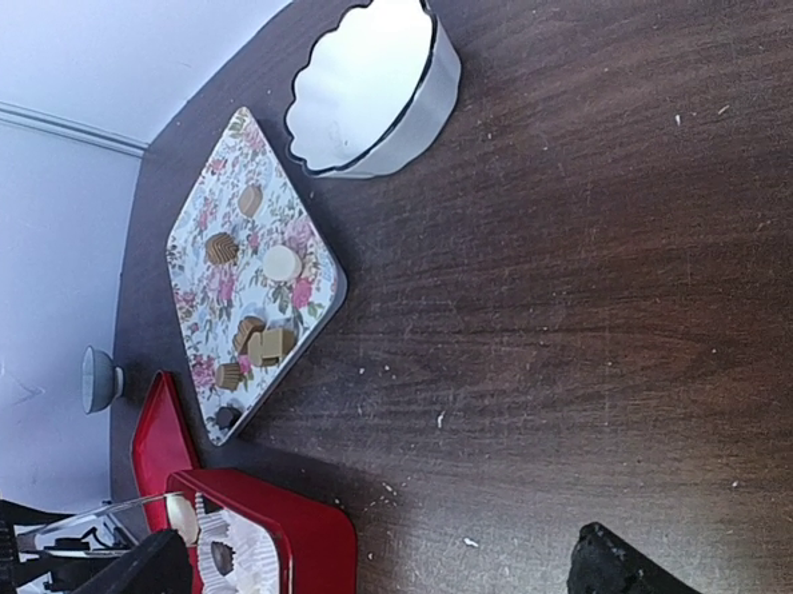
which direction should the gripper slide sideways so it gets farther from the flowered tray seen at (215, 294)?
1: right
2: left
1: right
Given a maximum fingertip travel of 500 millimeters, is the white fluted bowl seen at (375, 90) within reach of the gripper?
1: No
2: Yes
2: Yes
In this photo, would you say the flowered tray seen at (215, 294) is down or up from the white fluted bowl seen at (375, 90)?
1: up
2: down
2: down
